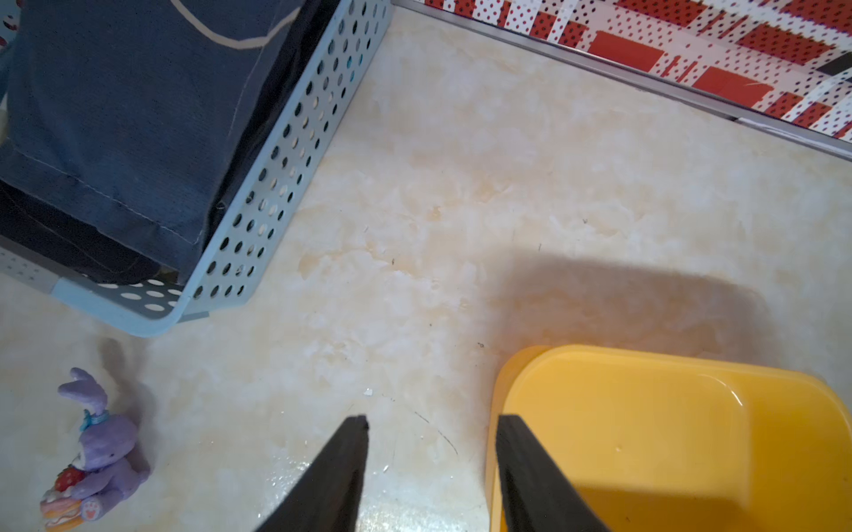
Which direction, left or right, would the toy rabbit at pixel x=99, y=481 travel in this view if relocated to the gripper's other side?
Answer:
right
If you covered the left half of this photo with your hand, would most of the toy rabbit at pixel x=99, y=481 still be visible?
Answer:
no
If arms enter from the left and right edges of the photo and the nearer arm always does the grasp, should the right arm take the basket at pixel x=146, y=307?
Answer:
no
